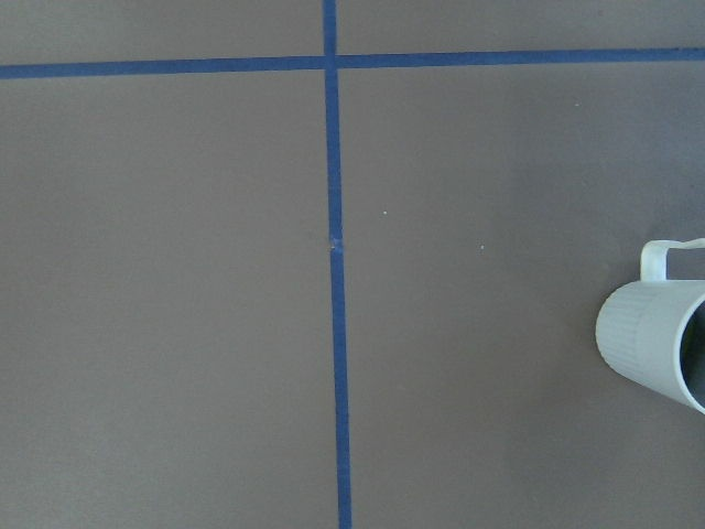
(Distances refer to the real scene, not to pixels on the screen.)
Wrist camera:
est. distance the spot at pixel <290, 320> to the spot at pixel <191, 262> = 84 millimeters
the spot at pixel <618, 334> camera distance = 355 millimeters
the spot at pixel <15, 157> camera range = 370 millimeters
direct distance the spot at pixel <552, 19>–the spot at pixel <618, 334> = 238 millimeters
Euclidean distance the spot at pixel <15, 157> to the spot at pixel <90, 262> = 94 millimeters
